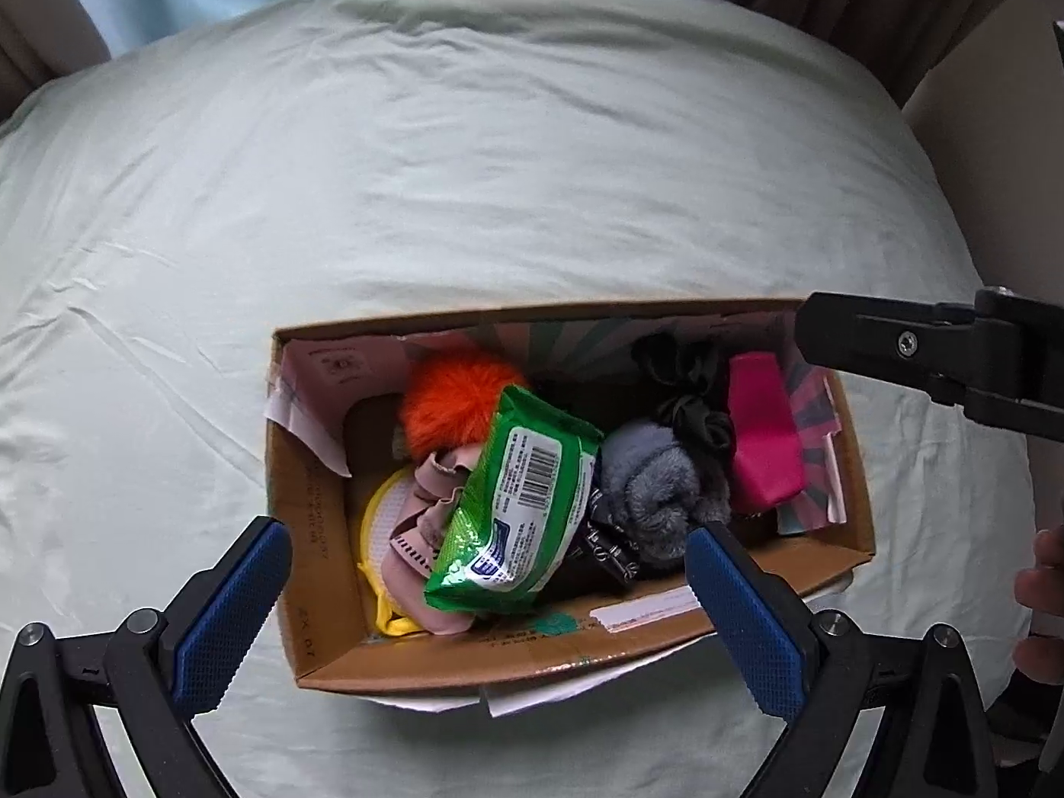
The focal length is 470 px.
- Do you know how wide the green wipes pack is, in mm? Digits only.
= 57
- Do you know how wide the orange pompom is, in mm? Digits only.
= 67
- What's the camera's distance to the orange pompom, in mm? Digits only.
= 229
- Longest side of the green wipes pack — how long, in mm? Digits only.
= 105
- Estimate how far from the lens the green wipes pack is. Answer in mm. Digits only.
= 204
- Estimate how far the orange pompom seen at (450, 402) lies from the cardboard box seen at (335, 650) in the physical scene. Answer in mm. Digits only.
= 142
